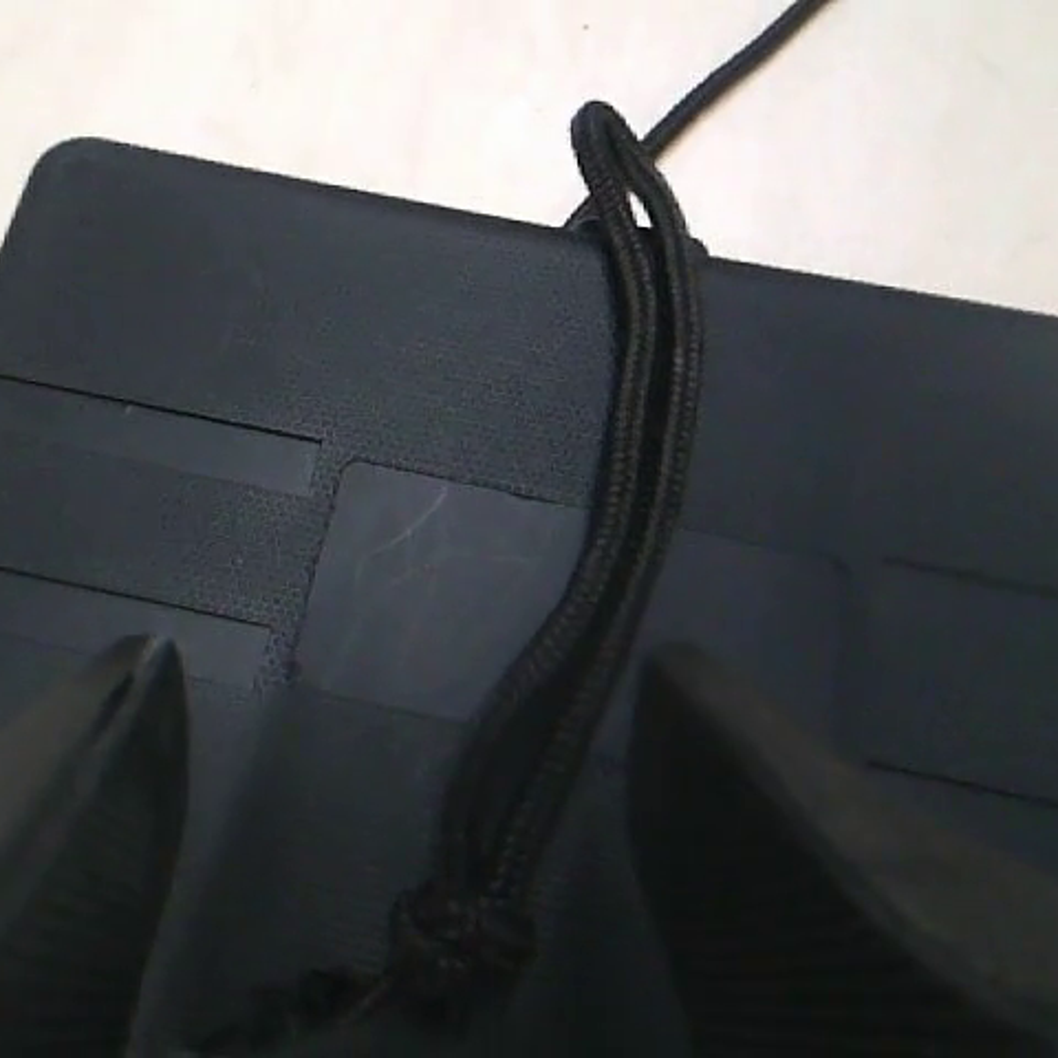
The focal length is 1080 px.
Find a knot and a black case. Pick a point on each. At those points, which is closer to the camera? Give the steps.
Knot: pixel (463, 946), depth ≈ 17.4 cm
Black case: pixel (274, 424), depth ≈ 21.8 cm
Depths: 17.4 < 21.8
Closer to the camera: knot
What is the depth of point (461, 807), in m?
0.188
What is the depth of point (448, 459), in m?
0.215
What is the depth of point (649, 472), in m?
0.208
